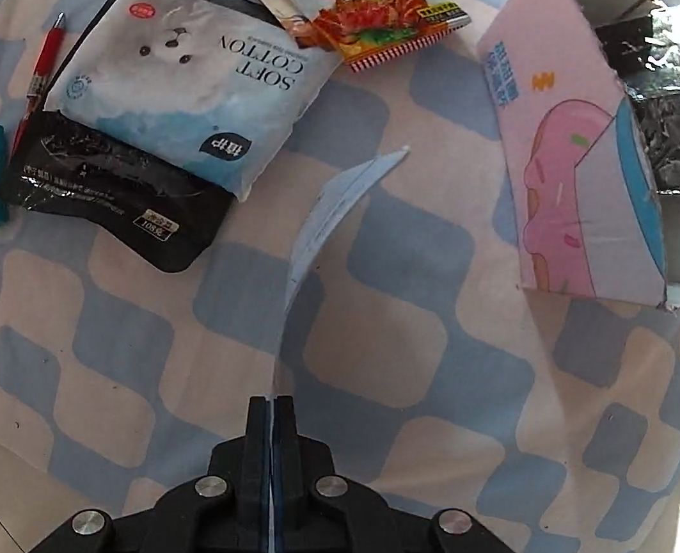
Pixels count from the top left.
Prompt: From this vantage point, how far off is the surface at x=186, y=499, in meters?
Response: Roughly 0.063 meters.

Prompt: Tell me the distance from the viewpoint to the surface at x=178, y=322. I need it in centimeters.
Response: Estimated at 18.9 centimeters.

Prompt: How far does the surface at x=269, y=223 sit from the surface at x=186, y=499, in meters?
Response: Roughly 0.146 meters.

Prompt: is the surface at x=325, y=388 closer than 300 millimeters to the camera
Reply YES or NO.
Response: YES

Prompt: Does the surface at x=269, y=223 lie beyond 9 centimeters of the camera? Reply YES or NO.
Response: YES

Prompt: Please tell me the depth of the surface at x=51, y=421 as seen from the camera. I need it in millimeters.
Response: The camera is 184 millimeters from the surface at x=51, y=421.

